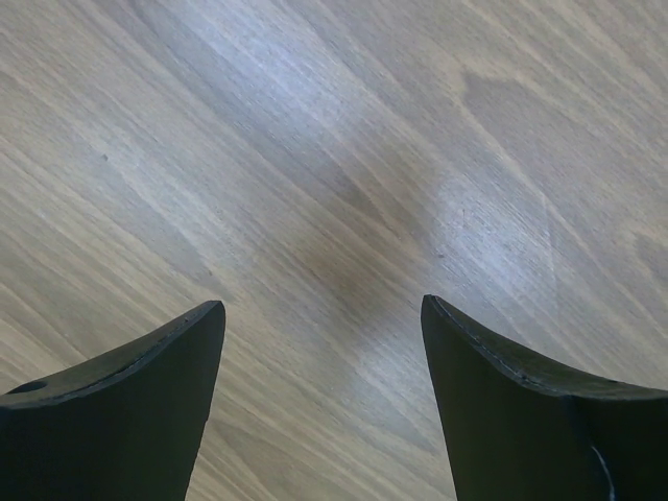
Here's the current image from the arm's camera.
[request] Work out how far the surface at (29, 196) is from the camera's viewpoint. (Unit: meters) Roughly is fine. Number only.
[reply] 0.21
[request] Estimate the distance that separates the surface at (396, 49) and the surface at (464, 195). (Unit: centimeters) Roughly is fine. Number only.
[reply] 7
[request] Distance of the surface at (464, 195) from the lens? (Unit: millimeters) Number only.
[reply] 188
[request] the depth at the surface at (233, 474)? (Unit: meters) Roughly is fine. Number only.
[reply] 0.23
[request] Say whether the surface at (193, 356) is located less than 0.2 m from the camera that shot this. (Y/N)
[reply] Y
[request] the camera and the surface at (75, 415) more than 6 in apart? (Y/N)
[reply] N
